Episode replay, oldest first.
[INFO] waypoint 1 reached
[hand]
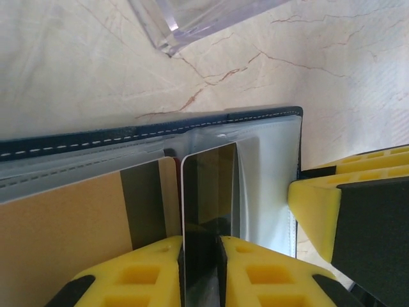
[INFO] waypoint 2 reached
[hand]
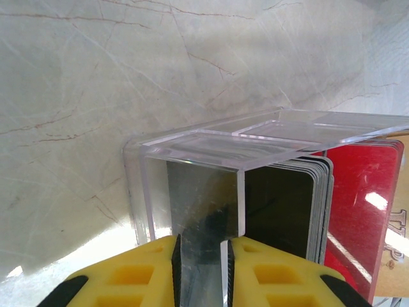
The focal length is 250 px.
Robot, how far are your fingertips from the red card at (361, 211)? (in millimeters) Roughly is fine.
64
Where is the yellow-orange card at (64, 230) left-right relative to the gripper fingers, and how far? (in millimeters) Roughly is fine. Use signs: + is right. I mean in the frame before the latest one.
-35
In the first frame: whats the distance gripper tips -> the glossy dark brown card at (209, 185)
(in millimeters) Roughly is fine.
24
